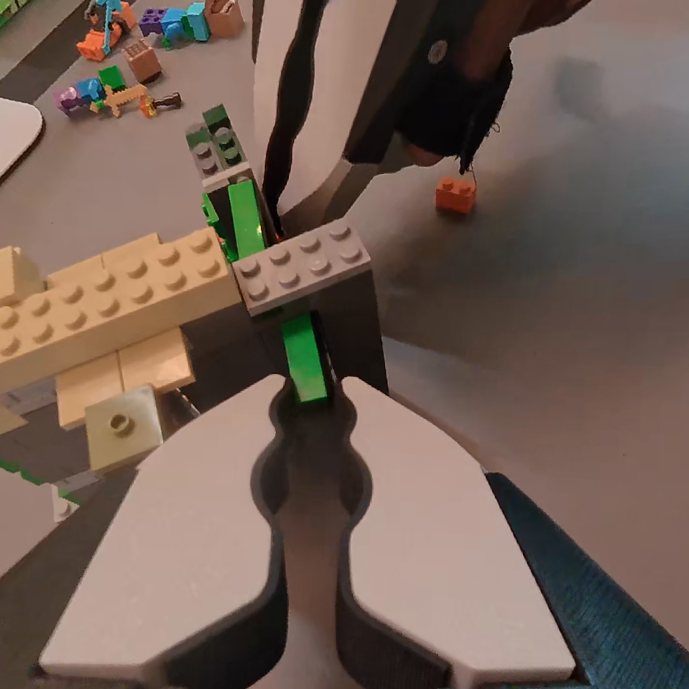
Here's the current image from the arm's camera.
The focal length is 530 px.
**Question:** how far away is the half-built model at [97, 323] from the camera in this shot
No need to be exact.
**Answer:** Somewhere near 12 cm.

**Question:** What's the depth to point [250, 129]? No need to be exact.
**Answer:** It's 31 cm away.

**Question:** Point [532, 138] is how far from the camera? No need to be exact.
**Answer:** It's about 27 cm away.

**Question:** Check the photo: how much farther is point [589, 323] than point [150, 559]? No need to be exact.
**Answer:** About 14 cm further away.

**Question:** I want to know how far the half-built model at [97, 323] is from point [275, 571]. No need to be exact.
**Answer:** I'd say 7 cm.

